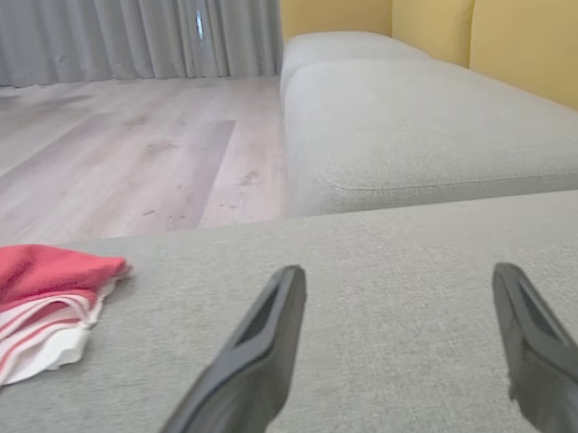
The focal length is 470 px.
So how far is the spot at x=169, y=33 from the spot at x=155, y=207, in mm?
2470
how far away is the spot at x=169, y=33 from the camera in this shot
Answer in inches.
139.8
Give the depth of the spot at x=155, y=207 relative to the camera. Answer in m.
1.457
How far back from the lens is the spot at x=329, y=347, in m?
0.241
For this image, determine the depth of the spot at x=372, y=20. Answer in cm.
263.3
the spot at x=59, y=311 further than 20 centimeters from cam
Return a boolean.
True
